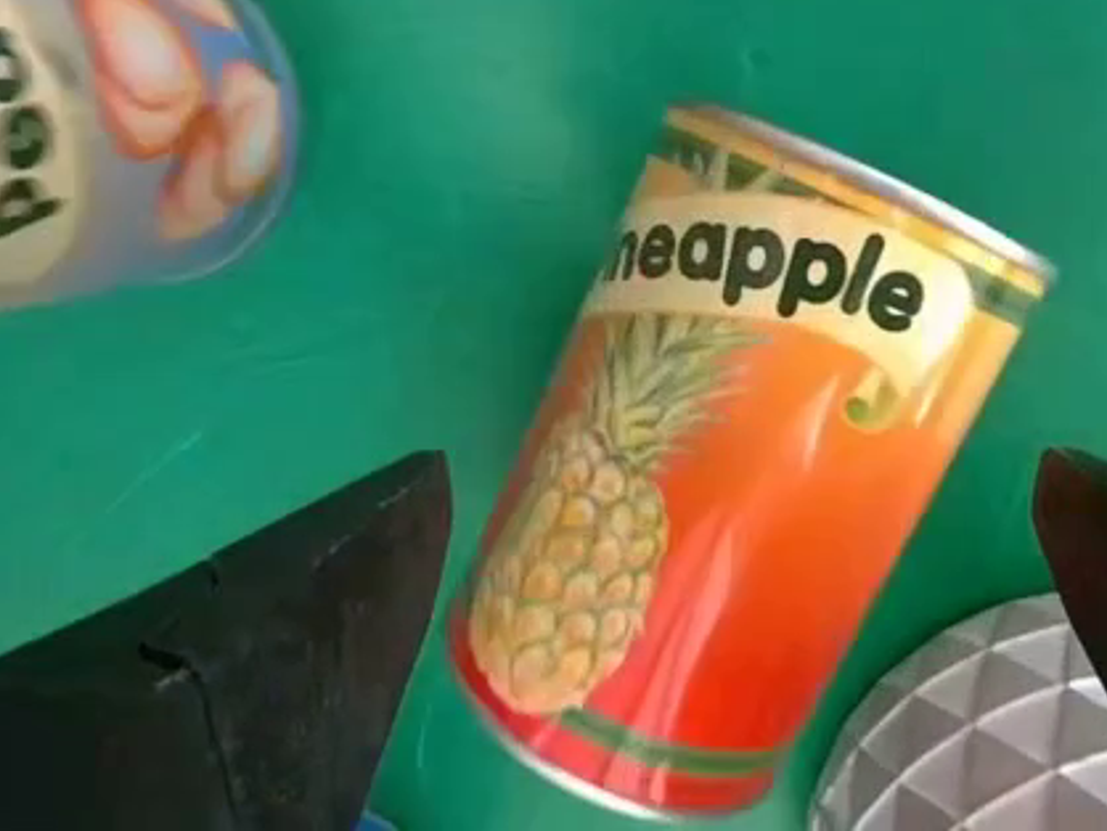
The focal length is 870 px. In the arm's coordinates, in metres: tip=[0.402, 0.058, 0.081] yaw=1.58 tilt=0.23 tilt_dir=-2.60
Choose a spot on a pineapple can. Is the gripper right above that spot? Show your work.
Pineapple can: pixel (742, 514)
Where the gripper would land: (762, 493)
Gap right in the picture ≈ -0.002 m
Gap up in the picture ≈ -0.001 m
Picture right, in the arm's axes = (cos(yaw), sin(yaw)) = (cos(1.58), sin(1.58)) = (-0.009, 1.000)
Picture up, in the arm's axes = (-sin(yaw), cos(yaw)) = (-1.000, -0.009)
Move = gap right × picture right + gap up × picture up = -0.002 × (-0.009, 1.000) + (-0.001) × (-1.000, -0.009) = (0.001, -0.002) m
Target = tip + move = (0.402, 0.058) + (0.001, -0.002) = (0.403, 0.056) m
Length of the move = √(0.001² + (-0.002)²) = 0.002 m
Lined up (within 0.02 m)? 0.002 < 0.02, so yes
